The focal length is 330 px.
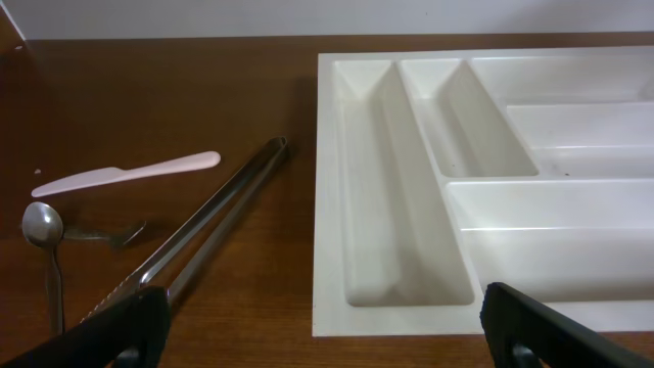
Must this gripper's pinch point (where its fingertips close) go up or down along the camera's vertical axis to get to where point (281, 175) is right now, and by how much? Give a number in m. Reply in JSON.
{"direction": "up", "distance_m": 0.043}

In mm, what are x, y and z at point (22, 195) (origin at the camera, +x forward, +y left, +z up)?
(313, 291, -10)

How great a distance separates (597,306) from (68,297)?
34.4 cm

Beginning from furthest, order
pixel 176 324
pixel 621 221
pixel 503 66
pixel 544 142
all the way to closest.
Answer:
1. pixel 503 66
2. pixel 544 142
3. pixel 621 221
4. pixel 176 324

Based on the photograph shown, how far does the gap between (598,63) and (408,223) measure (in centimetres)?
32.5

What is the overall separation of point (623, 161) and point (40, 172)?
1.944ft

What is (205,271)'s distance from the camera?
0.253 meters

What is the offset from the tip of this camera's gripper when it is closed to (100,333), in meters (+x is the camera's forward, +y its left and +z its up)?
(-0.027, 0.046, 0.003)

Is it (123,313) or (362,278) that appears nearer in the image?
(123,313)

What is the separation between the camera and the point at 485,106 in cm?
33.4

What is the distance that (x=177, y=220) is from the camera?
0.289 m

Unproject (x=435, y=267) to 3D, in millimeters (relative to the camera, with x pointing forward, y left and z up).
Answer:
(239, -78, -60)

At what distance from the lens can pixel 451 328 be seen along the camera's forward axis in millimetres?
177

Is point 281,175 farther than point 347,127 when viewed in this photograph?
No

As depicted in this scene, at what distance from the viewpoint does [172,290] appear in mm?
242

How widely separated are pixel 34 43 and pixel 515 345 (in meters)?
0.782

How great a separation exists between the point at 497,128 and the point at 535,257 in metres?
0.122

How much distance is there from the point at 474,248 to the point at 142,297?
24.5 cm

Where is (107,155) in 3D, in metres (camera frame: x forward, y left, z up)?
(0.351, 0.235, 0.031)

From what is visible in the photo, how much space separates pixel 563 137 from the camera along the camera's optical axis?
0.344m

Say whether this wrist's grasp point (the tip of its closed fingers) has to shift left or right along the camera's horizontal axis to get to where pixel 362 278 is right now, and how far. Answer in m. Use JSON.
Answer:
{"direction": "right", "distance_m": 0.026}

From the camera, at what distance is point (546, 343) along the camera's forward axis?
69 millimetres

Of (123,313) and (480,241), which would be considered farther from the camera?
(480,241)

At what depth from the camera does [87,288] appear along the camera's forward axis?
24.5 cm

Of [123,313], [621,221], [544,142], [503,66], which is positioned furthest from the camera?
[503,66]

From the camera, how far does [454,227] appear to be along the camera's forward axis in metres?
0.218

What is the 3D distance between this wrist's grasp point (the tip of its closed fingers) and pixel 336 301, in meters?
0.097
